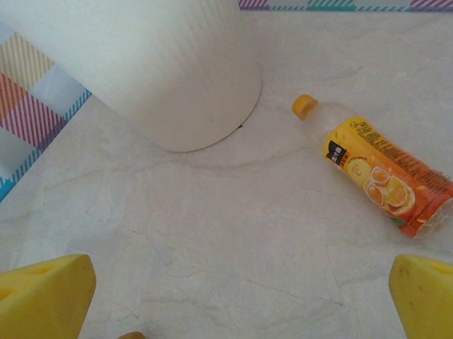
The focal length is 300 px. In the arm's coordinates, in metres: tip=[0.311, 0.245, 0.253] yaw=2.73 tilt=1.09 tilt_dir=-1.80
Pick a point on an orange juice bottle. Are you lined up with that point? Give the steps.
Orange juice bottle: pixel (384, 175)
Spot straight below the gripper: (327, 330)
Offset right in the picture ≈ 0.079 m
Offset up in the picture ≈ 0.119 m
Picture right, in the arm's axes = (cos(yaw), sin(yaw)) = (cos(2.73), sin(2.73)) = (-0.916, 0.400)
Picture up, in the arm's axes = (-sin(yaw), cos(yaw)) = (-0.400, -0.916)
Move = offset right × picture right + offset up × picture up = 0.079 × (-0.916, 0.400) + 0.119 × (-0.400, -0.916) = (-0.120, -0.077) m
Goal = tip + move = (0.311, 0.245) + (-0.120, -0.077) = (0.191, 0.168) m
Distance to move = √((-0.120)² + (-0.077)²) = 0.143 m
Lined up (within 0.02 m)? 0.143 ≥ 0.02, so no
